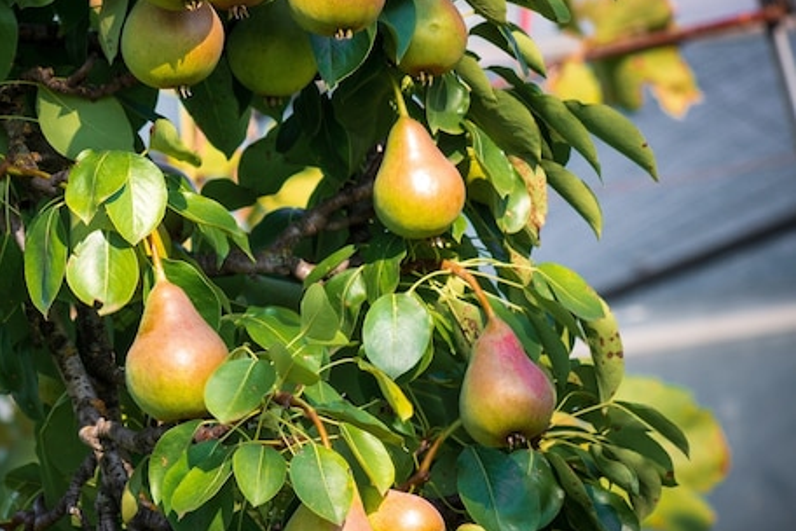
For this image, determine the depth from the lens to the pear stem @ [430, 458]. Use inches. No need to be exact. 60 inches
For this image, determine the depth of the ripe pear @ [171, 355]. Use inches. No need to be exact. 55 inches
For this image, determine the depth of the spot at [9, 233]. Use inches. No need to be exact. 62 inches
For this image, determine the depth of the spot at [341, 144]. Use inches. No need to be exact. 63 inches
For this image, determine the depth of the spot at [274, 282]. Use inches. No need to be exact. 66 inches
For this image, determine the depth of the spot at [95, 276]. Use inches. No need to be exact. 56 inches
